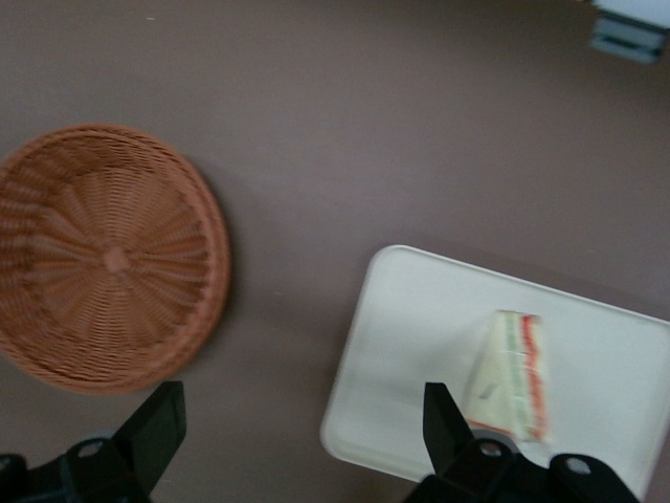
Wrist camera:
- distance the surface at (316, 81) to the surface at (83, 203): 31cm
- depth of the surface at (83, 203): 47cm
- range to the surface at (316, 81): 47cm
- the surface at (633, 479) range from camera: 47cm
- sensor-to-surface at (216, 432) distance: 49cm
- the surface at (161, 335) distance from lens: 47cm
